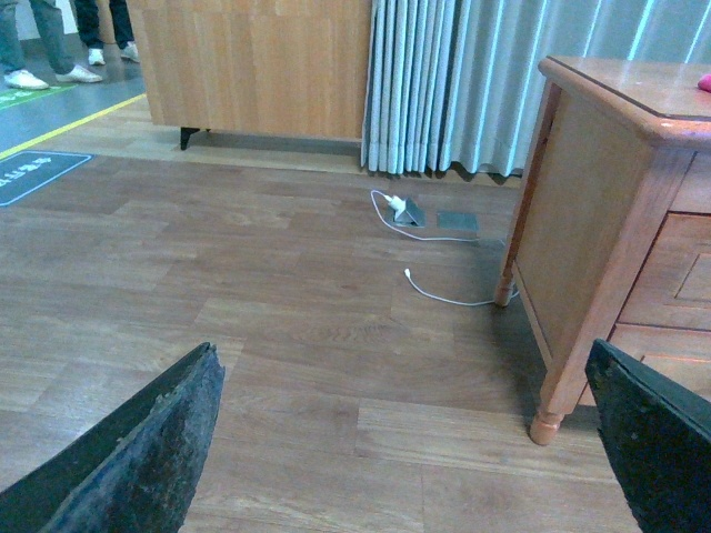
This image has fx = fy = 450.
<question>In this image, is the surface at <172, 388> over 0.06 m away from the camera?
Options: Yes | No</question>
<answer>Yes</answer>
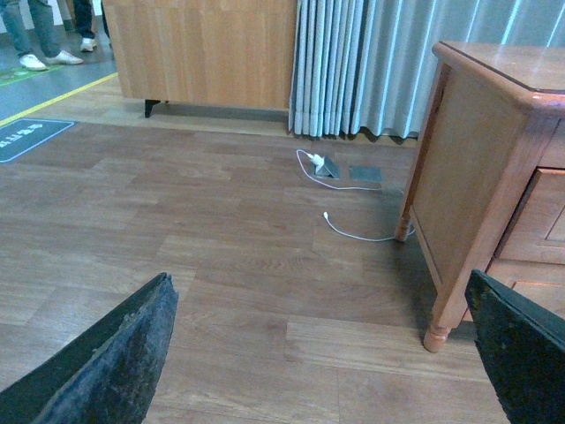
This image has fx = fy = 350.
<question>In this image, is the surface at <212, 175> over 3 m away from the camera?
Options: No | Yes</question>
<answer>No</answer>
